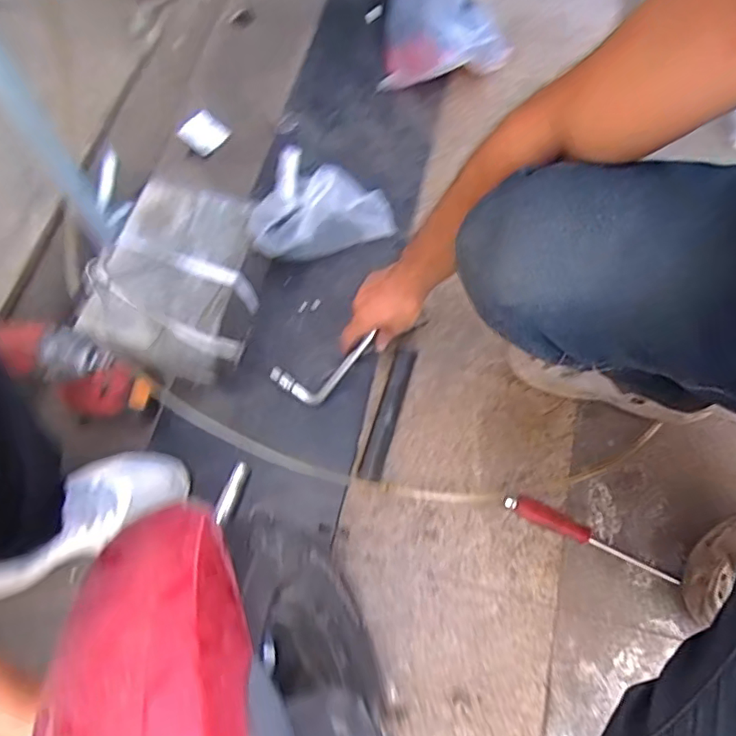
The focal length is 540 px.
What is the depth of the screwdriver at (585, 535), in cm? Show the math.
Opposite edges: (506, 497), (680, 585)
Actual size across the view ≈ 25.7 cm
Size in pixels = √((680 − 506)² + (585 − 497)²) = 195 px
Depth = focal length × actual size / size in pixels = 540 × 25.7 / 195 = 71.2 cm
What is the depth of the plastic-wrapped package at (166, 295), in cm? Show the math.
Opposite edges: (206, 189), (149, 368)
Actual size across the view ≈ 28.7 cm
Size in pixels = √((206 − 149)² + (368 − 189)²) = 188 px
Depth = focal length × actual size / size in pixels = 540 × 28.7 / 188 = 82.4 cm
